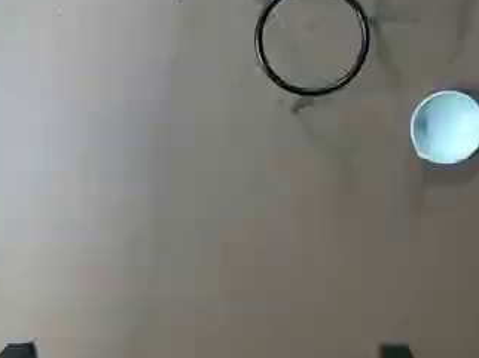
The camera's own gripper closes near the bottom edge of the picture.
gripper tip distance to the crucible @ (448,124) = 43.0 centimeters
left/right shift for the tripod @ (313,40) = 7.0 centimeters right
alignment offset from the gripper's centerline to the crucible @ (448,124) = 19.5 centimeters right; 3.4 centimeters up
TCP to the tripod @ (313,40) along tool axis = 39.2 centimeters
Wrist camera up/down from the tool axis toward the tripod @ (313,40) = up
